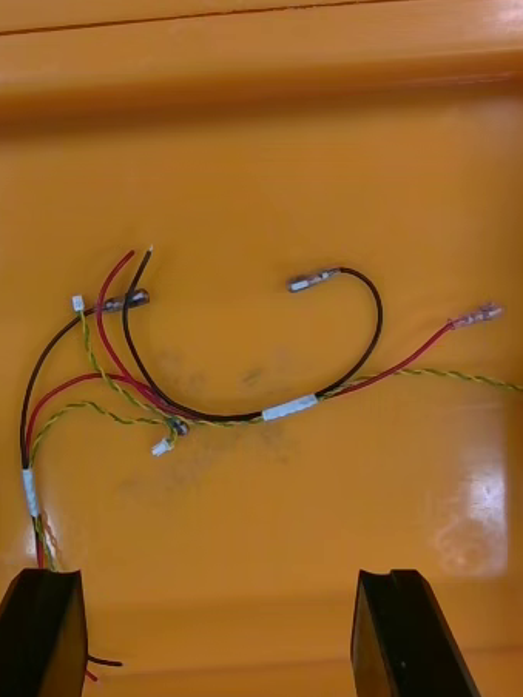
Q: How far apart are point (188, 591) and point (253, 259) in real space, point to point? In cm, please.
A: 16.1 cm
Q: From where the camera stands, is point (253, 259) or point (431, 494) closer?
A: Point (253, 259)
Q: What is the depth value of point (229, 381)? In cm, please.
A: 25.6 cm
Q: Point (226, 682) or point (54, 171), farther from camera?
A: Point (226, 682)
